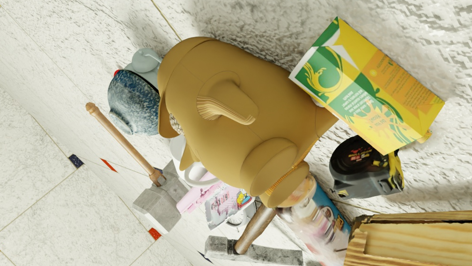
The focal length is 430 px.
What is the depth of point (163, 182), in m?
0.88
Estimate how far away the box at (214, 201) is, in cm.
80.3
